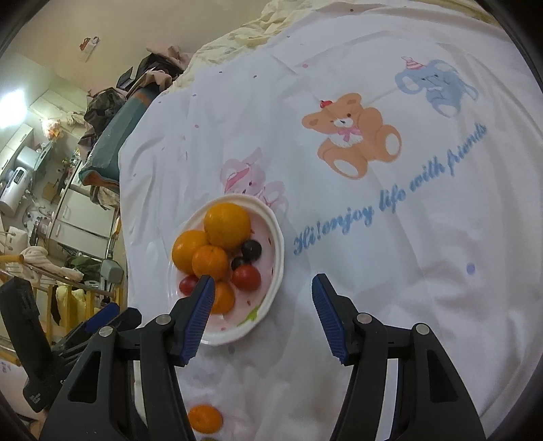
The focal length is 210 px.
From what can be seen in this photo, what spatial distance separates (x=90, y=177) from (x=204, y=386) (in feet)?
1.788

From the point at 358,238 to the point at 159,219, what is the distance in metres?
0.352

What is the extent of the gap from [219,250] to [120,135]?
1.870ft

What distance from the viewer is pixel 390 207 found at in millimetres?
174

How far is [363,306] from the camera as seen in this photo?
6.04 inches

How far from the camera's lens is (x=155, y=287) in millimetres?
315

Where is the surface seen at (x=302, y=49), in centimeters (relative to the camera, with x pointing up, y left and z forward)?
(39.3, -8.5, 33.6)

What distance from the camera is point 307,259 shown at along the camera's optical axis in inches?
7.98

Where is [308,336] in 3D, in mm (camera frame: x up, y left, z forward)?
(-102, -41, 170)

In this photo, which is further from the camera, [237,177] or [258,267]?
[237,177]

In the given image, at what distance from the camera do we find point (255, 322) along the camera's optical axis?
0.622 ft

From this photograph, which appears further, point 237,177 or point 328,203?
point 237,177

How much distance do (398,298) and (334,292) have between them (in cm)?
10.1

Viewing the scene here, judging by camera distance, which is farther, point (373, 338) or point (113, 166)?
point (113, 166)

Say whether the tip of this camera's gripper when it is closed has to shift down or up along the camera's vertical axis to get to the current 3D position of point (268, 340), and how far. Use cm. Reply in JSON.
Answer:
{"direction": "down", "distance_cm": 8.4}

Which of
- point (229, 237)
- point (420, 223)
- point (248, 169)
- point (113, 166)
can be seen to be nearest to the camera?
point (420, 223)

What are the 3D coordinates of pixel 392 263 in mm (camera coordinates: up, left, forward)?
(-33, -115, 160)

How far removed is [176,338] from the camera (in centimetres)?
6.9

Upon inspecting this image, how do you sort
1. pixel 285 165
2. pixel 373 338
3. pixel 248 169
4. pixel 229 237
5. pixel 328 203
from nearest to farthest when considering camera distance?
pixel 373 338, pixel 328 203, pixel 229 237, pixel 285 165, pixel 248 169

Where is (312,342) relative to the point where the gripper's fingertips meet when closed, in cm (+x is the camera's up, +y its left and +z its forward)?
(-6.9, -4.3, 3.6)

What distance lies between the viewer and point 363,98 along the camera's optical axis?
0.220 metres

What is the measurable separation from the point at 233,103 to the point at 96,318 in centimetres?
45.6

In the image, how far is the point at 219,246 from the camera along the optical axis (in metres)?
0.244

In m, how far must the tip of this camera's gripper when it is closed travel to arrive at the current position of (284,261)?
0.095

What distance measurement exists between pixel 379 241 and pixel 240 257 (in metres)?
0.158

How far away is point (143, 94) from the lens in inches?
25.30

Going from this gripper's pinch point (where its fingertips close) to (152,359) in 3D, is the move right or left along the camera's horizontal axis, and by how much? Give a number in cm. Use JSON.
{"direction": "left", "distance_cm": 3.9}
